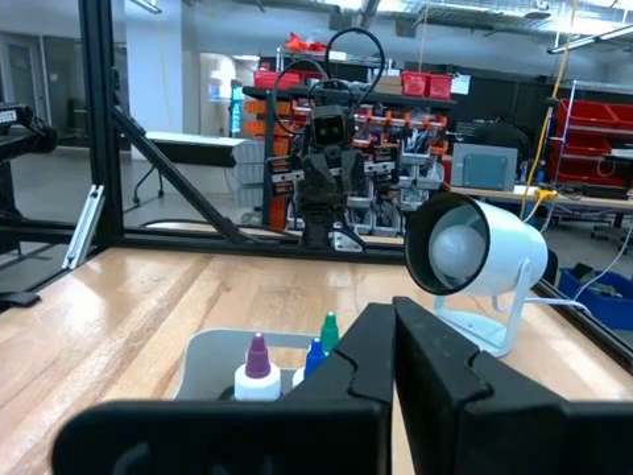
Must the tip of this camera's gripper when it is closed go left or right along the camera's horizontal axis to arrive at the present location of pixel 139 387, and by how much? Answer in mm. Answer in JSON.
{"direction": "left", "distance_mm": 181}

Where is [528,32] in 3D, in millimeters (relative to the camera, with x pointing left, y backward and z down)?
(-2222, -4306, -2157)

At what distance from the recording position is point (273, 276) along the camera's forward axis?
68.1cm

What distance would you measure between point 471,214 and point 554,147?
3825 millimetres

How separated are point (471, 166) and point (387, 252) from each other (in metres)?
1.609

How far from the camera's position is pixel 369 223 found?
7.357 feet

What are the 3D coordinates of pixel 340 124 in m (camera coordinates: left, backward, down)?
(-0.035, -0.593, -0.156)

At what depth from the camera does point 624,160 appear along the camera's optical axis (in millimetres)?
3456

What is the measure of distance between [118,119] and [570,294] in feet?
8.374

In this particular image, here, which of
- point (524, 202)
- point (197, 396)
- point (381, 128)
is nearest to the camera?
point (197, 396)

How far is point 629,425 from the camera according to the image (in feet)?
0.109

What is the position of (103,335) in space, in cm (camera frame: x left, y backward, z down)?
(23.3, -48.7, 10.8)

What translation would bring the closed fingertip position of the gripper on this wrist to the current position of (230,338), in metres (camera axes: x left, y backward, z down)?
(0.084, -0.220, 0.057)

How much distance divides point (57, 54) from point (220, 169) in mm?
2308

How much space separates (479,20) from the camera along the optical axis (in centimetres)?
428.4

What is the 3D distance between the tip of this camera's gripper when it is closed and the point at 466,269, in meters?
0.372

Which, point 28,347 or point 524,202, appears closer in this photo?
point 28,347

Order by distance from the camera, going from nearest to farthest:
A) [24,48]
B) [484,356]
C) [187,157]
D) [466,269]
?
[484,356] < [466,269] < [187,157] < [24,48]

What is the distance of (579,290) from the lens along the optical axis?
2.288 meters

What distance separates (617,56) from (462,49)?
1.616 m

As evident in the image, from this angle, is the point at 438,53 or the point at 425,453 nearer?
the point at 425,453

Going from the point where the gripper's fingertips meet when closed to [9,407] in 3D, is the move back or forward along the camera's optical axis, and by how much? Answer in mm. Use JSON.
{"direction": "forward", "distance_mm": 262}

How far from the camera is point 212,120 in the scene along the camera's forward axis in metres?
4.918

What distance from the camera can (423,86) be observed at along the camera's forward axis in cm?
212.9

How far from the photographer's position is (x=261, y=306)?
0.575m

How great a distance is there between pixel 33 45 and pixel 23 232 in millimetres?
4675

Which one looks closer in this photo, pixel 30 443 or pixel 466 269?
pixel 30 443
